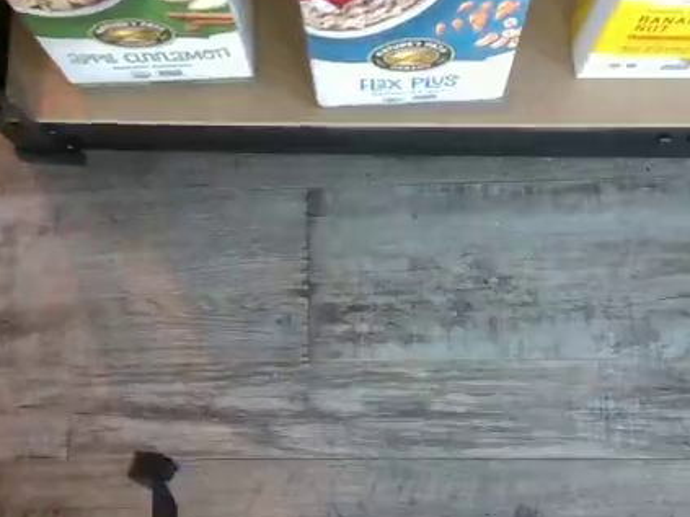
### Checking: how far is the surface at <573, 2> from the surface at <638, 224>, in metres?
Taking depth into account, the surface at <573, 2> and the surface at <638, 224> are 0.167 m apart.

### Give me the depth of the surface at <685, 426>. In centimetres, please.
From where the picture was taken, the surface at <685, 426> is about 69.7 cm away.

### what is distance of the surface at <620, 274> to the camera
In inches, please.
The depth of the surface at <620, 274> is 28.3 in.

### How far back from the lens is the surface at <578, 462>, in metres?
In camera coordinates, the surface at <578, 462> has a depth of 0.697 m.

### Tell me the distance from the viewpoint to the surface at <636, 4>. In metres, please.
The surface at <636, 4> lies at roughly 0.553 m from the camera.

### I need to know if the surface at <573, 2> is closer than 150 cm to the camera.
yes

